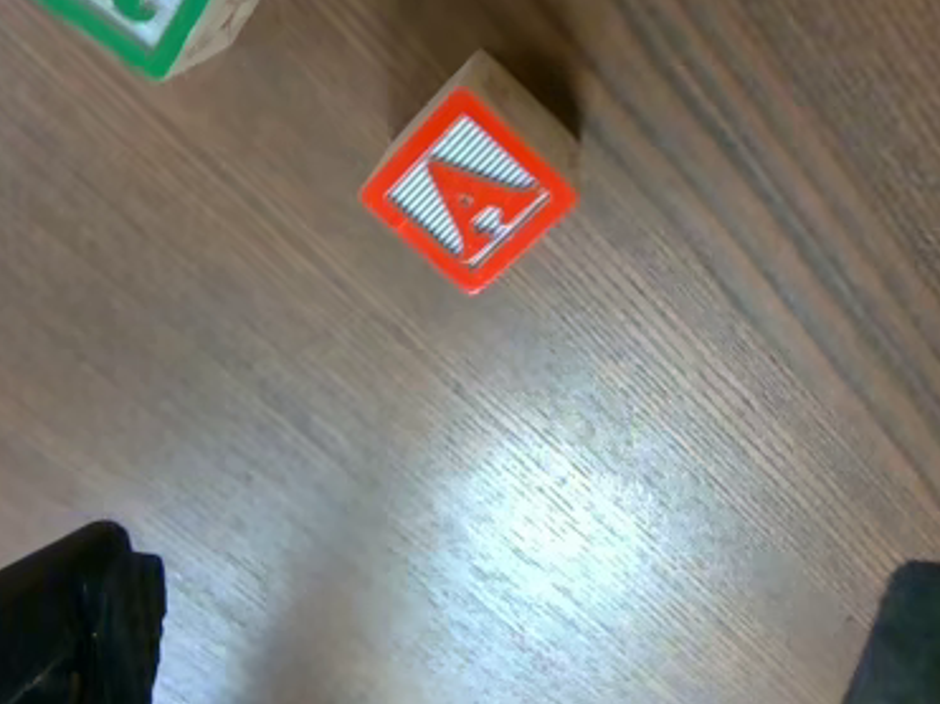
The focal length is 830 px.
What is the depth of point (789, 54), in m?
0.167
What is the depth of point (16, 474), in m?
0.229
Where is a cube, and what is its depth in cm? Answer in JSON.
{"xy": [467, 188], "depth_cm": 14.9}
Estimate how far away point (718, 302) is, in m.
0.193
